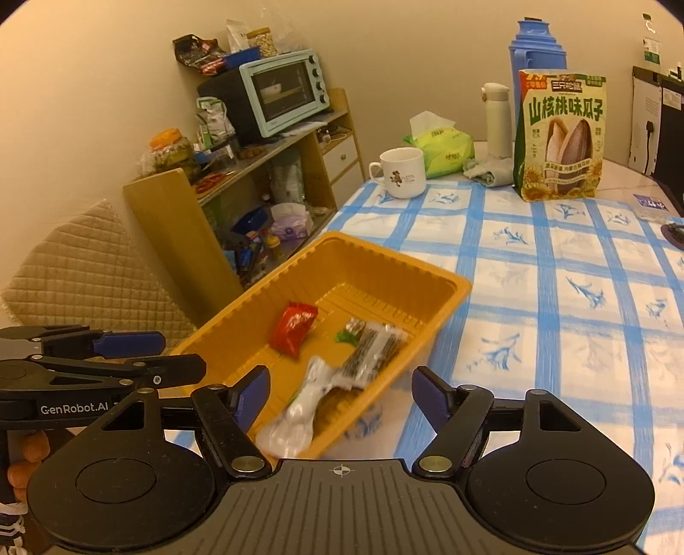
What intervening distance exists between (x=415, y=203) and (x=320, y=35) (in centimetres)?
104.6

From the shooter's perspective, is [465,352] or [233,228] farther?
[233,228]

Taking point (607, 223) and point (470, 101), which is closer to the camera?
point (607, 223)

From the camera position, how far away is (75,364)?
115 millimetres

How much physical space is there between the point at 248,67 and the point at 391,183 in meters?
0.73

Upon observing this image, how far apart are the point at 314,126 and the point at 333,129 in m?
0.22

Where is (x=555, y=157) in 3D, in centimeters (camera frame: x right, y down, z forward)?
(37.0, -23.9, 42.4)

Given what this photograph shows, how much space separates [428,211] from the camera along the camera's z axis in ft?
1.75

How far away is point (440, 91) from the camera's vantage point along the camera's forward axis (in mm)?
1018

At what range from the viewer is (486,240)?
442 millimetres

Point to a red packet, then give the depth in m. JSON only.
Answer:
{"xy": [295, 327], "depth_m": 0.359}

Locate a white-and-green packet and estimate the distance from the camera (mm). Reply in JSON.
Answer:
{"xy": [299, 414], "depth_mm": 277}

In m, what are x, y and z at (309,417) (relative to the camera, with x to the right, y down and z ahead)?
(-0.029, 0.110, 0.274)

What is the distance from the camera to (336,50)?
41.17 inches

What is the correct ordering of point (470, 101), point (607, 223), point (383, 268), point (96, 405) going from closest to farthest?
point (96, 405), point (383, 268), point (607, 223), point (470, 101)

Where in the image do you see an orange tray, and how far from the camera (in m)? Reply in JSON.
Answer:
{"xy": [385, 252], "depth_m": 0.364}

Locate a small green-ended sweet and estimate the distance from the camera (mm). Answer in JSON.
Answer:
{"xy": [346, 335], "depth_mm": 360}

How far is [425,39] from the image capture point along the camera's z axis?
34.63 inches

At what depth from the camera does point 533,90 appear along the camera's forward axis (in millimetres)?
351

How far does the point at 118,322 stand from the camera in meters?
0.74

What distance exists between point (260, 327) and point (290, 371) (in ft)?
0.22
